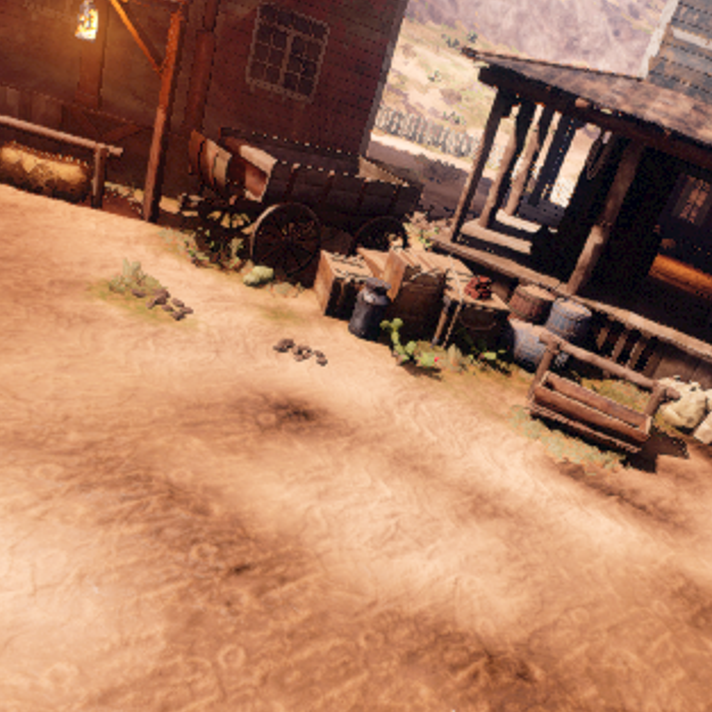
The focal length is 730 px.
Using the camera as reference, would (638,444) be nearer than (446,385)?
Yes

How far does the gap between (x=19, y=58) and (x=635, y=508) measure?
1377cm

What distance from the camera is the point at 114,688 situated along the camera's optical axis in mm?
4181

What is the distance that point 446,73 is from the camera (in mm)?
37245

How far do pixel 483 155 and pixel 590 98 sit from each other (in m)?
1.92

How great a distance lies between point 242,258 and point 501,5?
4443 centimetres

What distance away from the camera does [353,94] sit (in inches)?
631

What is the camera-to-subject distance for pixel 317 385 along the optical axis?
8.42 m

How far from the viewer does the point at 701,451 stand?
32.6 feet

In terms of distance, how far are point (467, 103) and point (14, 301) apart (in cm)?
3088

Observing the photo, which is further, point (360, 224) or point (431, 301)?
point (360, 224)

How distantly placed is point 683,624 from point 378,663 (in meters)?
3.09

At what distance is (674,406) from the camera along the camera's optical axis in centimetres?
1038

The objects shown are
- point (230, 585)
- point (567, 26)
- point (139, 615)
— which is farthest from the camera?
point (567, 26)

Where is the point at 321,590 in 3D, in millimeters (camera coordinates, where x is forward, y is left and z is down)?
(5348, 232, 1771)

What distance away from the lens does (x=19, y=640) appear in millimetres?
4350

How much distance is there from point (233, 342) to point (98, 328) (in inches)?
56.7

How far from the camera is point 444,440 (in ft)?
26.4

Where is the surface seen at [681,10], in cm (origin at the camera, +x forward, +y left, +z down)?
(1157, -518, -538)

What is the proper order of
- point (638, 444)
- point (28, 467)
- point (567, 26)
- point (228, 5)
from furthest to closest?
1. point (567, 26)
2. point (228, 5)
3. point (638, 444)
4. point (28, 467)

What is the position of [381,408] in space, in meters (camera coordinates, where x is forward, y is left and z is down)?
(8.34, -0.33, 0.64)

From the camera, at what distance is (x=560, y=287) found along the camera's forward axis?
11.7 metres

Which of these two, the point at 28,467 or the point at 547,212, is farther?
the point at 547,212
